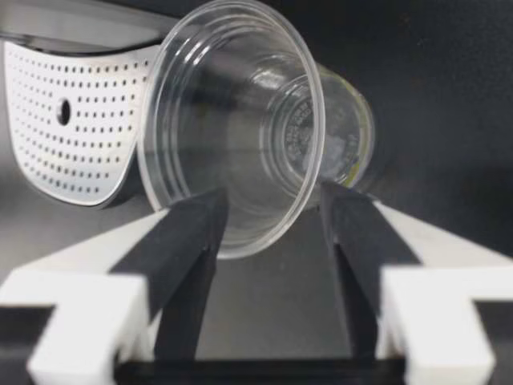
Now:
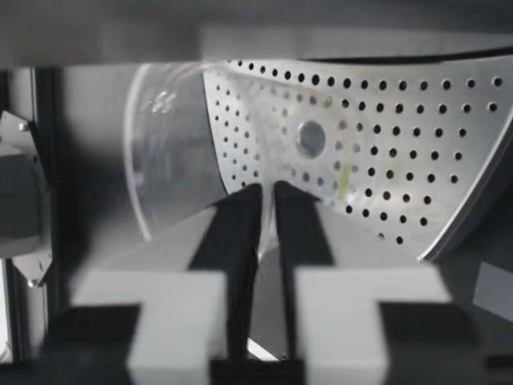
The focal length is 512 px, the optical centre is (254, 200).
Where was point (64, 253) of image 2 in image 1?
out of view
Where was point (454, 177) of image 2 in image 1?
[129, 126]
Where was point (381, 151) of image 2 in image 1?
[97, 115]
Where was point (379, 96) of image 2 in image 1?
[96, 78]
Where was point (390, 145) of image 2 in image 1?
[101, 110]
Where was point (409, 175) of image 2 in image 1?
[112, 130]
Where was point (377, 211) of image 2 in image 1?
[96, 157]
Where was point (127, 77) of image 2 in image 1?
out of view
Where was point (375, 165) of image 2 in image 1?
[95, 125]
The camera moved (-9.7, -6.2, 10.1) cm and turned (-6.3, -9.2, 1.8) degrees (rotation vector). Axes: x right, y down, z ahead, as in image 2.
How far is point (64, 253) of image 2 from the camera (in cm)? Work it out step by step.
In image 1: out of view, so can't triangulate
Estimated depth ~ 58.9 cm
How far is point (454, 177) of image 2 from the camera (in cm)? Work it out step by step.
In image 1: (129, 126)
Lens distortion: small
Corrected for the turn = (129, 126) rotated by (6.3, 9.2, -1.8) degrees = (209, 73)
Shift in x = 209 - 454 = -245 px
Pixels from centre = 209 - 254 = -45 px
Depth = (focal length * move right - pixels from centre * move ahead) / shift = (512 * (-9.7) - (-45) * 10.1) / (-245) = (-4966.4 - (-454.5)) / (-245) = -4511.9 / (-245) = 18.4 cm
